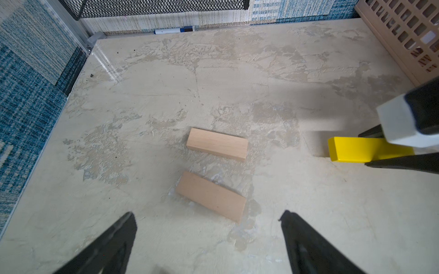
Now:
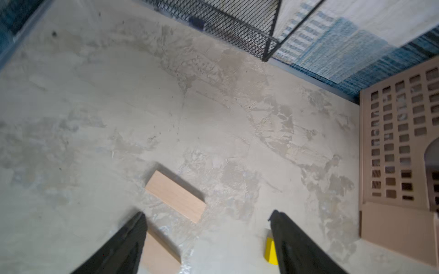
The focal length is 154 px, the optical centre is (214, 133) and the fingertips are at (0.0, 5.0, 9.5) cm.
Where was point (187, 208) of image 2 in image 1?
[230, 148]
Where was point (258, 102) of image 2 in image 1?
[259, 54]
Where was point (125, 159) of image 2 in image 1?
[163, 133]
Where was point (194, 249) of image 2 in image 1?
[254, 185]
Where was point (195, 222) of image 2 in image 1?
[244, 162]
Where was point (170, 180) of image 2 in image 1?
[206, 131]
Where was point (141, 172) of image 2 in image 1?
[180, 138]
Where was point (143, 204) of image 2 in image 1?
[190, 162]
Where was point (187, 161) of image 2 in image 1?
[216, 117]
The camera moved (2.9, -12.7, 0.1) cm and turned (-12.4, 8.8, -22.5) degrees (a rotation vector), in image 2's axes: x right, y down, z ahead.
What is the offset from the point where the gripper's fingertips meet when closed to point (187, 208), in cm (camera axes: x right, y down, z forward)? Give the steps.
In image 1: (230, 148)
Lens distortion: small
Without the rotation = (230, 148) rotated by (12.4, -8.8, 22.5) degrees = (206, 116)
Disparity in y = 116 - 208 = -92 px
Pixels from centre = 116 - 133 = -17 px
Depth = (focal length · move down - pixels from centre · move ahead) / disparity = (154 · (-12.7) - (-17) · 0.1) / (-92) = (-1955.8 - (-1.7)) / (-92) = -1954.1 / (-92) = 21.2 cm
Right of the camera ≈ -3.7 cm
Down from the camera ≈ 9.8 cm
Offset = (right, down, depth) - fingertips = (-3.7, 9.8, 21.2) - (0.0, 5.0, 9.5) = (-3.7, 4.8, 11.7) cm
If I closed now, would that point be between the fingertips? no
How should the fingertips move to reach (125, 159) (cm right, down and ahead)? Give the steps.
In image 1: (163, 133)
Lens distortion: small
Without the rotation = (163, 133) rotated by (12.4, -8.8, 22.5) degrees = (144, 72)
Disparity in y = 72 - 159 = -87 px
Pixels from centre = 72 - 133 = -61 px
Depth = (focal length · move down - pixels from centre · move ahead) / disparity = (154 · (-12.7) - (-61) · 0.1) / (-87) = (-1955.8 - (-6.1)) / (-87) = -1949.7 / (-87) = 22.4 cm
Right of the camera ≈ -12.9 cm
Down from the camera ≈ 3.5 cm
Offset = (right, down, depth) - fingertips = (-12.9, 3.5, 22.4) - (0.0, 5.0, 9.5) = (-12.9, -1.5, 12.9) cm
If I closed now, would that point be between the fingertips? no
